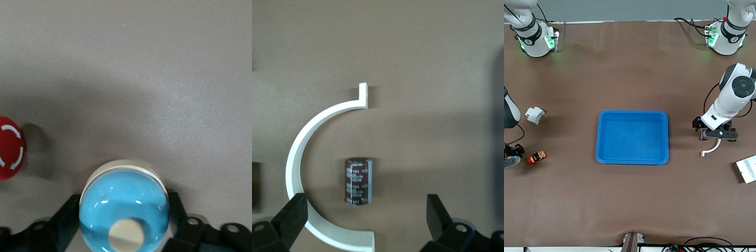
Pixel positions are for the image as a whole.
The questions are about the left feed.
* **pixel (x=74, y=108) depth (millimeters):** 142
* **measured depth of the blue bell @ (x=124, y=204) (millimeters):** 119
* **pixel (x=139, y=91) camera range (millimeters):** 141
